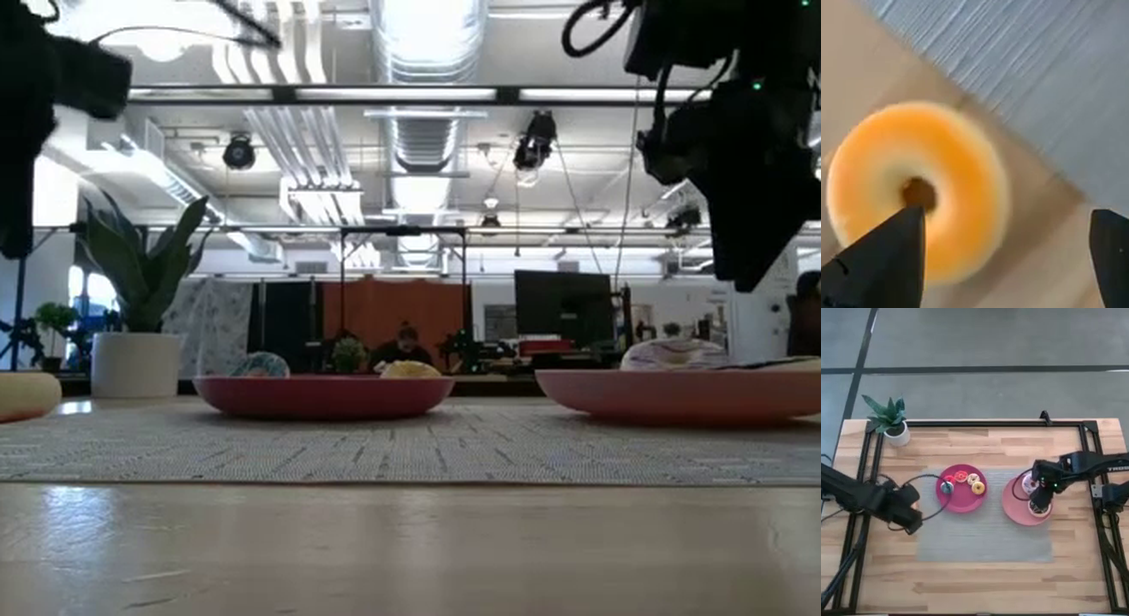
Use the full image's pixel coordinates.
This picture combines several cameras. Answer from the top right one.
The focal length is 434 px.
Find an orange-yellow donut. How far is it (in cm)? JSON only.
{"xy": [920, 190], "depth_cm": 21.5}
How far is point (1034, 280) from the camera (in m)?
0.23
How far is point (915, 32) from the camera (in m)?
0.23
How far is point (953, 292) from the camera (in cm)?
24.0
